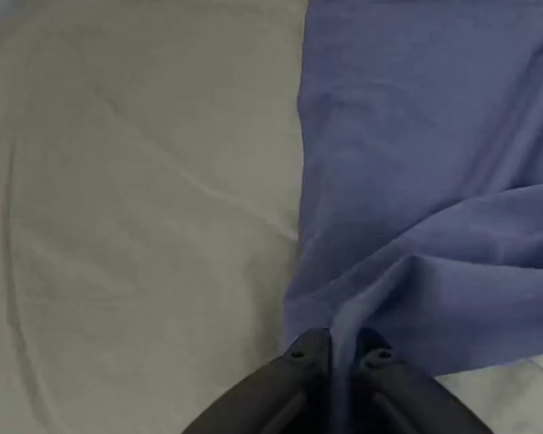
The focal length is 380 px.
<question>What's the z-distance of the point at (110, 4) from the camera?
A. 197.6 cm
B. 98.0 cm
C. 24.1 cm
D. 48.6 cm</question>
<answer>D. 48.6 cm</answer>
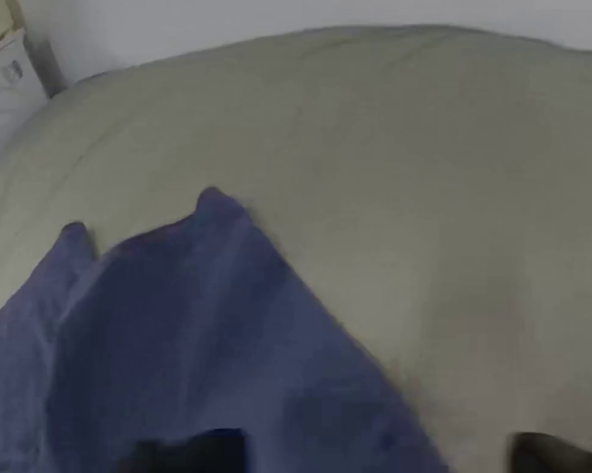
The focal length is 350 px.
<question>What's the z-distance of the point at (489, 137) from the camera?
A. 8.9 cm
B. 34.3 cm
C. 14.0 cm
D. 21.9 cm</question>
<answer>D. 21.9 cm</answer>
